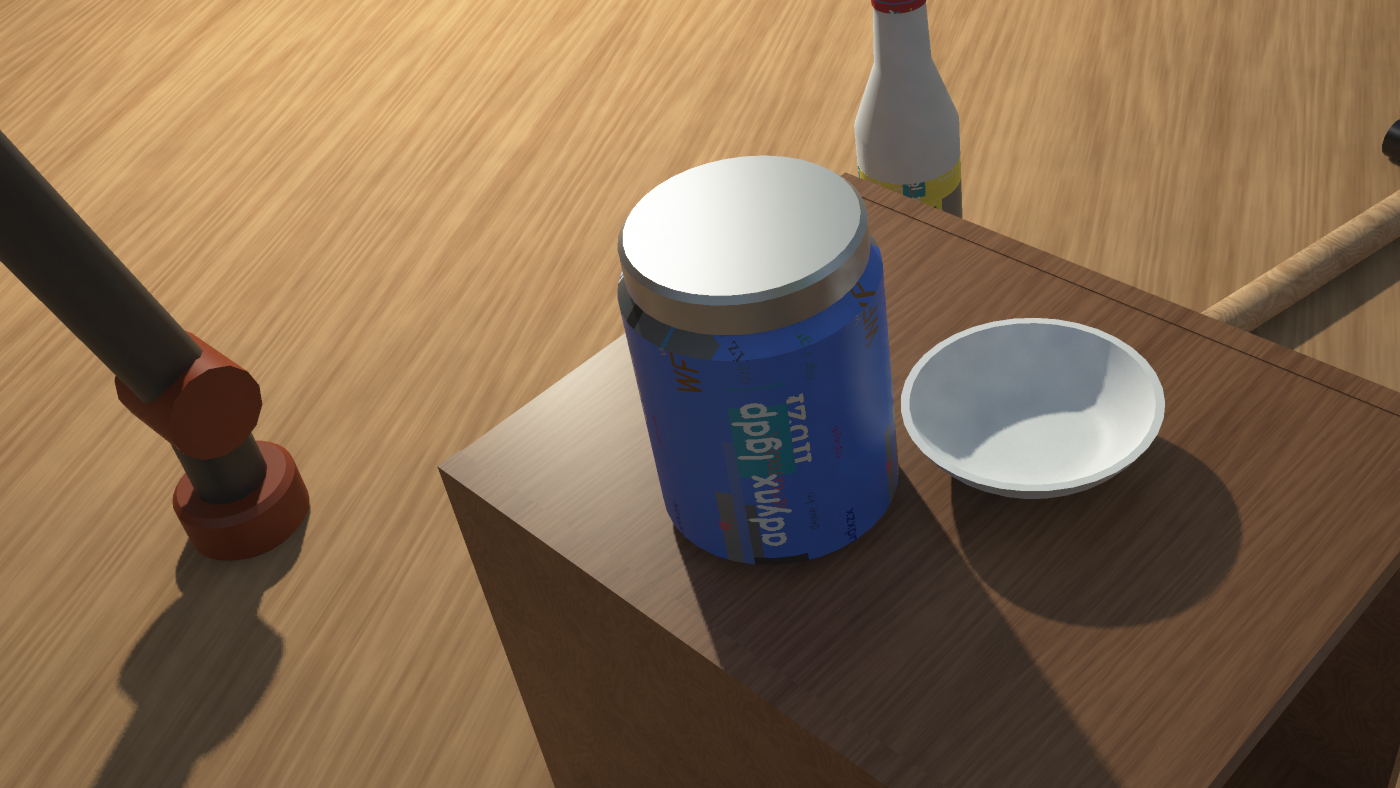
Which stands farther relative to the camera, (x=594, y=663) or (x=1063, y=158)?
(x=1063, y=158)

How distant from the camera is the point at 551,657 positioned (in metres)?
0.584

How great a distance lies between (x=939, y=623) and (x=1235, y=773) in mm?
260

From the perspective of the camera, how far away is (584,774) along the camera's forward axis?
64.4 centimetres

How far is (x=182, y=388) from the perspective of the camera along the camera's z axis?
0.773m

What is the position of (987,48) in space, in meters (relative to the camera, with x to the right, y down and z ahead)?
(0.229, -0.275, 1.168)

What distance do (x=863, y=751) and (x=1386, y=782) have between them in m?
0.303

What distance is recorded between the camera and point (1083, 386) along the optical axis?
52.5 centimetres

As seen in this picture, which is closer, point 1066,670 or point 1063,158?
point 1066,670

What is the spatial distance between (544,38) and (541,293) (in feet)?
1.231

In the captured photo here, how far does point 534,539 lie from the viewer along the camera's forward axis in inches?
20.52

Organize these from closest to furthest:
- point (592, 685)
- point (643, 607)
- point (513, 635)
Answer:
point (643, 607) → point (592, 685) → point (513, 635)

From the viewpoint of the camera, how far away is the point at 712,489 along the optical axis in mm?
468

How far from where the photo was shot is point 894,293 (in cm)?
59.3

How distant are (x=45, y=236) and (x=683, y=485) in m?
0.389

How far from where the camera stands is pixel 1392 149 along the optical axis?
0.968 metres

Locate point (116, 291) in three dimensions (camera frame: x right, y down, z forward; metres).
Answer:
(-0.292, -0.051, 0.734)

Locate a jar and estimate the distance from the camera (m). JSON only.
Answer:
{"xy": [761, 356], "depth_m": 0.426}
